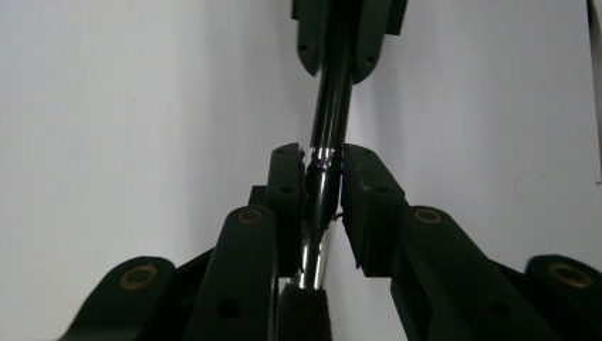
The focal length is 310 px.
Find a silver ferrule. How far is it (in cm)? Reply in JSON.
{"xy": [323, 176], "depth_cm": 9.4}
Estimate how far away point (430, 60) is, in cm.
15.0
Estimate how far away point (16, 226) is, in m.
0.193
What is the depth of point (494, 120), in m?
0.145
